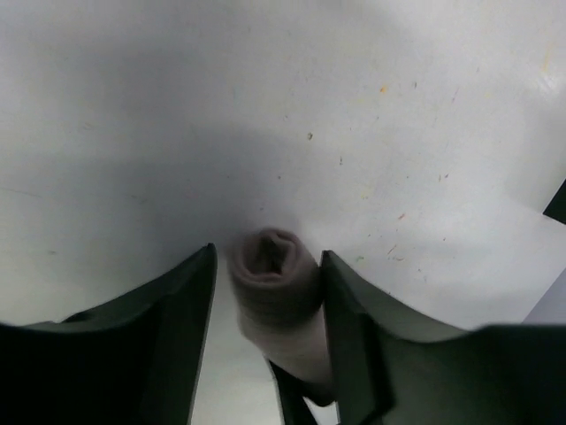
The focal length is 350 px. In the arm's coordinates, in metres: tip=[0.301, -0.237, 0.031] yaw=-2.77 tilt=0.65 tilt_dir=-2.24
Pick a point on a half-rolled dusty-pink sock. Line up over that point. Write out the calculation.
Half-rolled dusty-pink sock: pixel (279, 254)
Going straight down, the gripper lands at: (268, 255)
Gap right in the image ≈ 0.009 m
Gap up in the image ≈ -0.005 m
Image right, in the arm's axes = (cos(yaw), sin(yaw)) = (cos(-2.77), sin(-2.77)) = (-0.932, -0.363)
Image up, in the arm's axes = (-sin(yaw), cos(yaw)) = (0.363, -0.932)
Move = gap right × image right + gap up × image up = 0.009 × (-0.932, -0.363) + (-0.005) × (0.363, -0.932) = (-0.010, 0.001) m
Goal = tip + move = (0.301, -0.237) + (-0.010, 0.001) = (0.291, -0.236) m
Length of the move = √((-0.010)² + 0.001²) = 0.010 m
Lined up already (within 0.02 m)? 0.010 < 0.02, so yes
